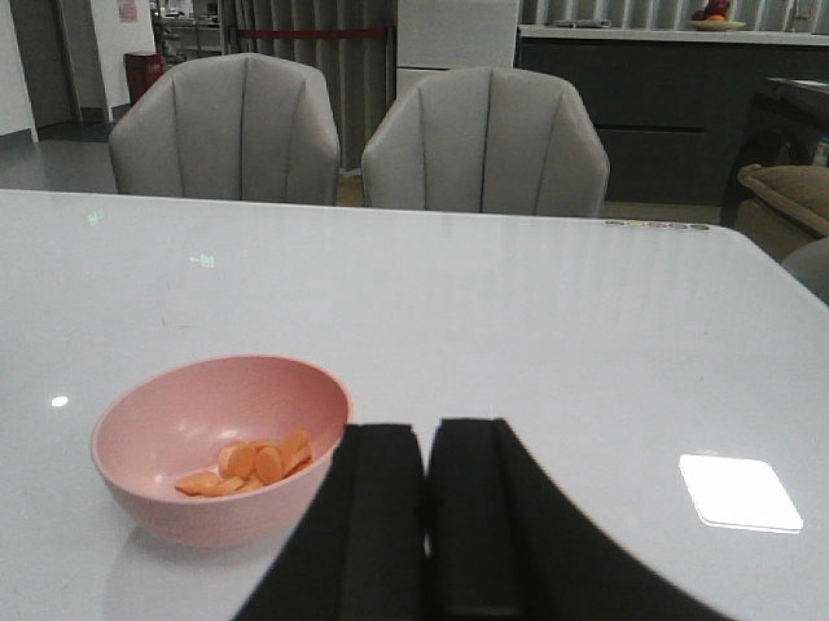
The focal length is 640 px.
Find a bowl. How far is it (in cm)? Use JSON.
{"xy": [165, 432], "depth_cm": 38.6}
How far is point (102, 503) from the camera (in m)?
0.366
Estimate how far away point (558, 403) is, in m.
0.472
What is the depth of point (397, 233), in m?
0.817
